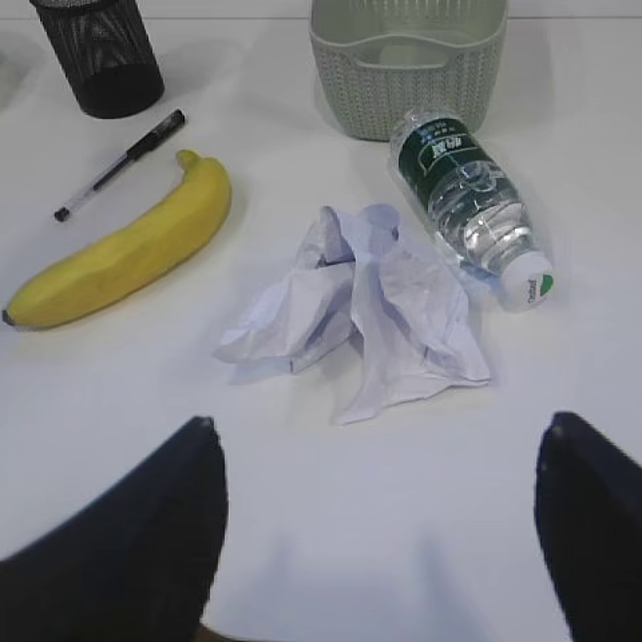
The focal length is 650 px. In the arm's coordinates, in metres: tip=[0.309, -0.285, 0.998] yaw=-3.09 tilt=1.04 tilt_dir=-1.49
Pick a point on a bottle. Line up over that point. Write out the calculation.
Bottle: pixel (471, 203)
Where the gripper would land: (402, 633)
Offset right in the picture ≈ 0.056 m
Offset up in the picture ≈ 0.244 m
Picture right, in the arm's axes = (cos(yaw), sin(yaw)) = (cos(-3.09), sin(-3.09)) = (-0.999, -0.052)
Picture up, in the arm's axes = (-sin(yaw), cos(yaw)) = (0.052, -0.999)
Move = offset right × picture right + offset up × picture up = 0.056 × (-0.999, -0.052) + 0.244 × (0.052, -0.999) = (-0.043, -0.247) m
New position = tip + move = (0.309, -0.285) + (-0.043, -0.247) = (0.266, -0.532) m
Distance to move = √((-0.043)² + (-0.247)²) = 0.251 m
Lined up to begin with (within 0.02 m)? 0.251 ≥ 0.02, so no
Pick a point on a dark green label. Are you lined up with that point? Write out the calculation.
Dark green label: pixel (439, 146)
Where the gripper would land: (402, 633)
Offset right in the picture ≈ 0.038 m
Offset up in the picture ≈ 0.295 m
Picture right, in the arm's axes = (cos(yaw), sin(yaw)) = (cos(-3.09), sin(-3.09)) = (-0.999, -0.052)
Picture up, in the arm's axes = (-sin(yaw), cos(yaw)) = (0.052, -0.999)
Move = offset right × picture right + offset up × picture up = 0.038 × (-0.999, -0.052) + 0.295 × (0.052, -0.999) = (-0.023, -0.297) m
New position = tip + move = (0.309, -0.285) + (-0.023, -0.297) = (0.286, -0.582) m
Distance to move = √((-0.023)² + (-0.297)²) = 0.298 m
Lined up (within 0.02 m)? 0.298 ≥ 0.02, so no
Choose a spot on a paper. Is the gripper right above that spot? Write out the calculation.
Paper: pixel (364, 277)
Where the gripper would land: (402, 633)
Offset right in the picture ≈ -0.013 m
Offset up in the picture ≈ 0.173 m
Picture right, in the arm's axes = (cos(yaw), sin(yaw)) = (cos(-3.09), sin(-3.09)) = (-0.999, -0.052)
Picture up, in the arm's axes = (-sin(yaw), cos(yaw)) = (0.052, -0.999)
Move = offset right × picture right + offset up × picture up = -0.013 × (-0.999, -0.052) + 0.173 × (0.052, -0.999) = (0.022, -0.172) m
New position = tip + move = (0.309, -0.285) + (0.022, -0.172) = (0.331, -0.457) m
Distance to move = √(0.022² + (-0.172)²) = 0.173 m
Lined up (within 0.02 m)? 0.173 ≥ 0.02, so no
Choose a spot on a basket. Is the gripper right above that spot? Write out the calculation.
Basket: pixel (391, 56)
Where the gripper would land: (402, 633)
Offset right in the picture ≈ 0.008 m
Offset up in the picture ≈ 0.371 m
Picture right, in the arm's axes = (cos(yaw), sin(yaw)) = (cos(-3.09), sin(-3.09)) = (-0.999, -0.052)
Picture up, in the arm's axes = (-sin(yaw), cos(yaw)) = (0.052, -0.999)
Move = offset right × picture right + offset up × picture up = 0.008 × (-0.999, -0.052) + 0.371 × (0.052, -0.999) = (0.011, -0.371) m
New position = tip + move = (0.309, -0.285) + (0.011, -0.371) = (0.320, -0.656) m
Distance to move = √(0.011² + (-0.371)²) = 0.371 m
Lined up (within 0.02 m)? 0.371 ≥ 0.02, so no
